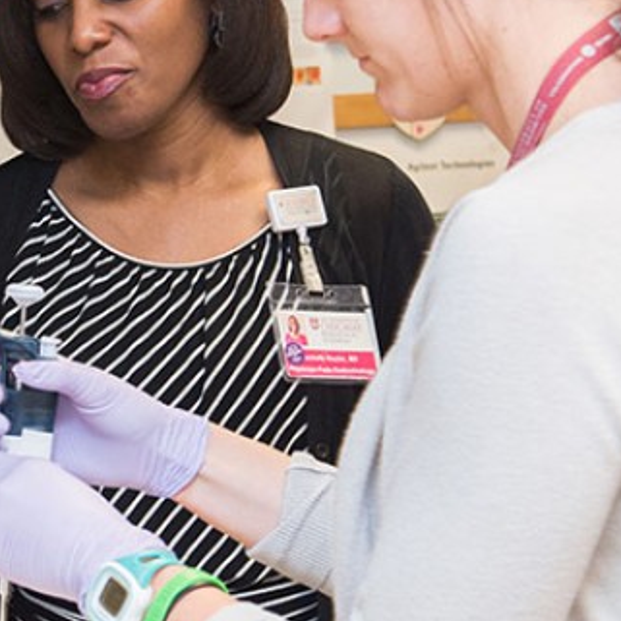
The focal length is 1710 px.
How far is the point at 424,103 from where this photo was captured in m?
0.98

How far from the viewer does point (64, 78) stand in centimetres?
176

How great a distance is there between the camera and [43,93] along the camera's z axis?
72.3 inches

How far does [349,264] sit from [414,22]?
86 centimetres

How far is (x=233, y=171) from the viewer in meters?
1.82

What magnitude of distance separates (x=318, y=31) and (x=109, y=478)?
1.71 ft

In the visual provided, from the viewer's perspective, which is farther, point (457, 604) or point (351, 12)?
point (351, 12)

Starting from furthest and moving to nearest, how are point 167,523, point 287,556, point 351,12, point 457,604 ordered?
point 167,523, point 287,556, point 351,12, point 457,604

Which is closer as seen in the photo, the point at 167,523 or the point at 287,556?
the point at 287,556

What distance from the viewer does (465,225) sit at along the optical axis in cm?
83

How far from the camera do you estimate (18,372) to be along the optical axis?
1.32 meters

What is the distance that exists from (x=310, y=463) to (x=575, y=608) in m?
0.36

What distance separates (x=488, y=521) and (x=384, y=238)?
1.05 metres

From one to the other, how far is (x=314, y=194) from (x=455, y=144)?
1475mm

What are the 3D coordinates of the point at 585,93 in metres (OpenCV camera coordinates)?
(0.14, -0.11, 0.90)

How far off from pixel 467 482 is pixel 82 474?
678mm

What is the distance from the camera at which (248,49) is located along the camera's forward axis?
5.91ft

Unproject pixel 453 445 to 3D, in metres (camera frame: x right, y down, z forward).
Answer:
(0.07, 0.06, 0.81)

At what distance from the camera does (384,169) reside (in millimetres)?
1872

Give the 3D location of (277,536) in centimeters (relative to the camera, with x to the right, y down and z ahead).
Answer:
(-2, 15, 117)

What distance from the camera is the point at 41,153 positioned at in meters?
1.83

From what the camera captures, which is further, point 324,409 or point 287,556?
point 324,409

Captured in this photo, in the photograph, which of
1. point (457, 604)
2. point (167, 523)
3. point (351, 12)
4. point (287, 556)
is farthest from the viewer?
point (167, 523)
